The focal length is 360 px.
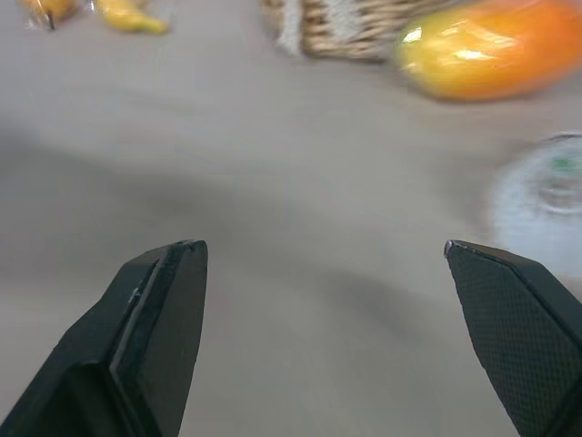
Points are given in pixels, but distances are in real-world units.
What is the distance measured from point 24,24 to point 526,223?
540mm

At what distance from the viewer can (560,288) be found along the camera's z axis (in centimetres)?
6.7

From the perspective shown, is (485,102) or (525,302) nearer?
(525,302)

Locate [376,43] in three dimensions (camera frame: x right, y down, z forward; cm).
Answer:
(6.2, -12.9, 25.9)

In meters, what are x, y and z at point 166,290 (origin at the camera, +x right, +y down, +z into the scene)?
(-0.024, 0.014, 0.067)

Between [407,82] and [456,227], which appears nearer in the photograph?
[456,227]

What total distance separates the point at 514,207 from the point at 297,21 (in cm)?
19.9

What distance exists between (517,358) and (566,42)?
209mm

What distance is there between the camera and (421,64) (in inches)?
8.26

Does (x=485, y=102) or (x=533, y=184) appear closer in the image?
(x=533, y=184)

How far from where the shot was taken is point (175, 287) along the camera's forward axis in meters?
0.071

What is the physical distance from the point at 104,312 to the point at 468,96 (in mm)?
228

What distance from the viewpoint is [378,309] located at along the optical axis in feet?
0.392

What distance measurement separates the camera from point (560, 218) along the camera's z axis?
156mm

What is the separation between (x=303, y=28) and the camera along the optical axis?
26.4 cm

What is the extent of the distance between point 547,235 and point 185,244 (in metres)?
0.152

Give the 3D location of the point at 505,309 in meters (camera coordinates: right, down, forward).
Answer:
(0.044, 0.019, 0.073)

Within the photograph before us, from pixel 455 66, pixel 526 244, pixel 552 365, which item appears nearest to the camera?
pixel 552 365

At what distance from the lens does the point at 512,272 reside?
71 millimetres

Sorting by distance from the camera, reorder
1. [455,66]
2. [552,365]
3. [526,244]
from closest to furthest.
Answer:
[552,365], [526,244], [455,66]

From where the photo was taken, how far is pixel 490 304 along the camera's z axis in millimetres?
79

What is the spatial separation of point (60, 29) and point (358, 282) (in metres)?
0.450

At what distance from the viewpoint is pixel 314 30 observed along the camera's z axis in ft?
0.862
